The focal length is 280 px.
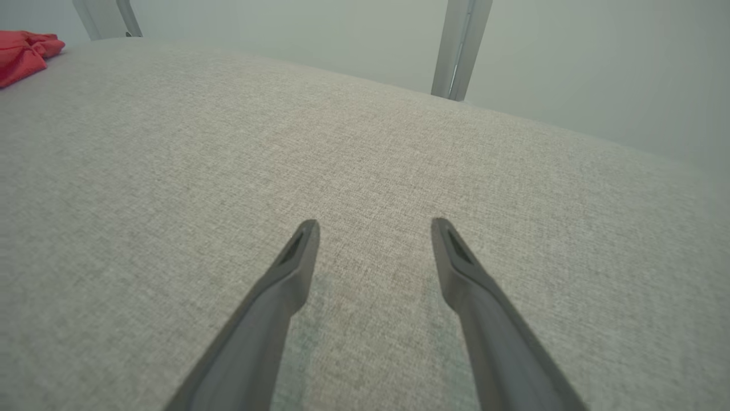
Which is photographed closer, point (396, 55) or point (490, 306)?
point (490, 306)

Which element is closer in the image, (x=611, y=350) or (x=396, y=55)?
(x=611, y=350)

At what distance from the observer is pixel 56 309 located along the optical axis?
0.358 ft

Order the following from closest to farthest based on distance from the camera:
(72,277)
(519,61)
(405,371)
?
(405,371), (72,277), (519,61)

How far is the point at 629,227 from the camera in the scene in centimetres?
15.7

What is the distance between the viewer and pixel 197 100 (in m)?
0.240

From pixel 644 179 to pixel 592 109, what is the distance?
0.388 meters

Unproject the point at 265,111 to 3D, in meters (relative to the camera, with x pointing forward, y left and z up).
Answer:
(0.229, 0.081, 0.076)

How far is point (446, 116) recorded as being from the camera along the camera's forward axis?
0.251 metres

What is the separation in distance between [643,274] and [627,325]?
3.6cm

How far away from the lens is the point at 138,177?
165mm

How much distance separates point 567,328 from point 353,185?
0.121 meters

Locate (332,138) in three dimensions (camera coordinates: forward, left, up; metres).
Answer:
(0.203, 0.023, 0.048)

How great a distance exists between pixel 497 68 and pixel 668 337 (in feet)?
1.743

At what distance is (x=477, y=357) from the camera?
0.067 m

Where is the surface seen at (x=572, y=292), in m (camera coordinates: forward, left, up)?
(0.124, -0.094, -0.039)

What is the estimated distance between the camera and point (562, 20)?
43.7 centimetres

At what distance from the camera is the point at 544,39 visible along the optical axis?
1.520 feet

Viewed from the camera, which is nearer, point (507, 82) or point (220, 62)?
point (220, 62)

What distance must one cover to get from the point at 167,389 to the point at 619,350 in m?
0.169

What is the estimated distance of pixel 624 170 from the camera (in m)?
0.206

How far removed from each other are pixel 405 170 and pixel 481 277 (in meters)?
0.110

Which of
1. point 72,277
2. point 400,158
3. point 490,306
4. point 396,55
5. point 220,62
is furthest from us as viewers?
point 396,55
